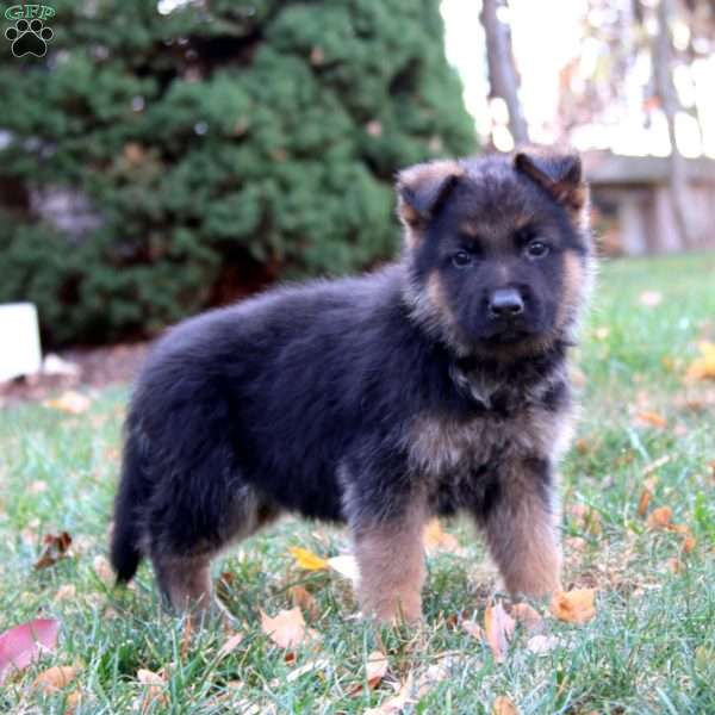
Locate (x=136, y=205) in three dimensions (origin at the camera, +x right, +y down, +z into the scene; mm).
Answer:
(-1879, -1291, 8898)

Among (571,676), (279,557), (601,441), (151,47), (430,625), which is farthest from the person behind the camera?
(151,47)

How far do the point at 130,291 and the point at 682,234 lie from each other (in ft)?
43.2

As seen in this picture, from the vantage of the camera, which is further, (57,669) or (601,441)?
(601,441)

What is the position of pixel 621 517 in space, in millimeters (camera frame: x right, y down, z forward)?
(1005, 610, 3988)

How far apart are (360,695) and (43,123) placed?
7.11m

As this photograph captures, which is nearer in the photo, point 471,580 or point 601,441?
point 471,580

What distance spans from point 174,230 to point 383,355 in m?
5.98

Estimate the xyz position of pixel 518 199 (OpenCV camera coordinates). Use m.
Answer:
(0.52, -0.51, 3.38)

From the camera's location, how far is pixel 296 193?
30.3 ft

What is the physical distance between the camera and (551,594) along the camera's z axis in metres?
3.44

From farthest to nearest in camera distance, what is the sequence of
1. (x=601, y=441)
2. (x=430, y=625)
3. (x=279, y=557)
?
(x=601, y=441) → (x=279, y=557) → (x=430, y=625)

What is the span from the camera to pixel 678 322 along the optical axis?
7719 mm

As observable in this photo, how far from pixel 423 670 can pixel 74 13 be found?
286 inches

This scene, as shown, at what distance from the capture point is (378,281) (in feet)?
12.7

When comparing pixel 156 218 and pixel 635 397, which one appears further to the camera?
pixel 156 218

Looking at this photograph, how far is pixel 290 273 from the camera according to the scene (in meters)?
9.70

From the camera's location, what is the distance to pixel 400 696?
267 centimetres

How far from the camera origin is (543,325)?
3.33 metres

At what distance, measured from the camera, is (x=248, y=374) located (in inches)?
151

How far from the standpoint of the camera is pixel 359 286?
393cm

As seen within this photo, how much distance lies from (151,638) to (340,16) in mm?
7370

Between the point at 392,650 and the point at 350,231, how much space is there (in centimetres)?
709
